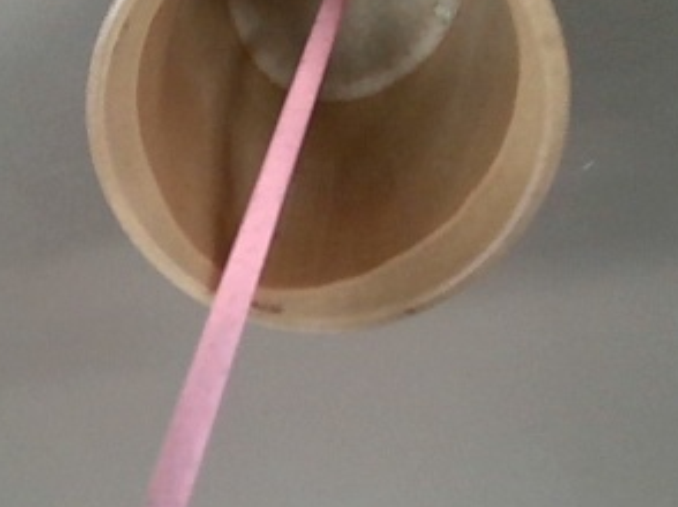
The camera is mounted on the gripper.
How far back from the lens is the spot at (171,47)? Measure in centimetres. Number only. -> 19.0
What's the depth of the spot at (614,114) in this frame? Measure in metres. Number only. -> 0.283
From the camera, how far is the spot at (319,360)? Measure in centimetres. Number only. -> 33.2
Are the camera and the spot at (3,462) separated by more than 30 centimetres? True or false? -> true
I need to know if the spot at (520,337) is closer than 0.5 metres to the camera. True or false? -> true
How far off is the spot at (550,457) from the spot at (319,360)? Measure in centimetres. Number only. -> 9.5
